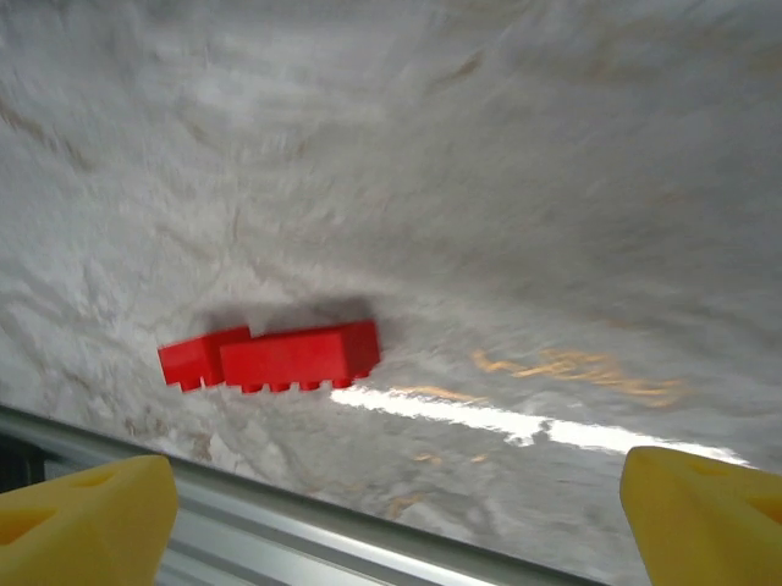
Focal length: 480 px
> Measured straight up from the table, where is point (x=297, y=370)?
3.1 cm
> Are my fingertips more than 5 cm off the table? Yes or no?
yes
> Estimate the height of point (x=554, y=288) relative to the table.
0.0 cm
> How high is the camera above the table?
18.9 cm
